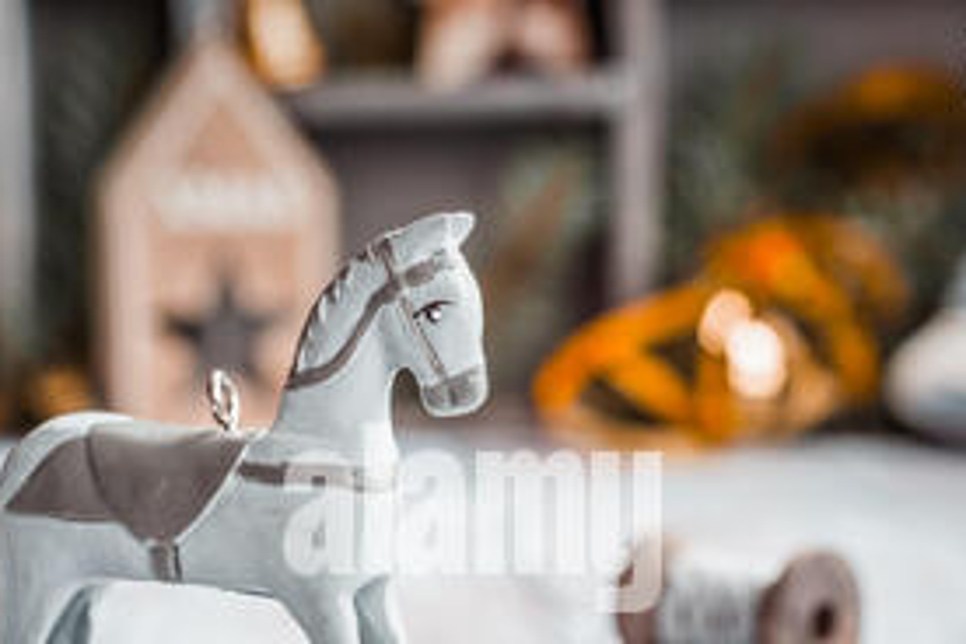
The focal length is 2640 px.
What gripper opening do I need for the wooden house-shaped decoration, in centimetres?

It measures about 7.5 cm.

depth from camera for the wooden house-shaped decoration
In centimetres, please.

Looks like 82.7 cm.

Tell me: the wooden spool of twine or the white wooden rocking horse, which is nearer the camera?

The white wooden rocking horse is the nearer one.

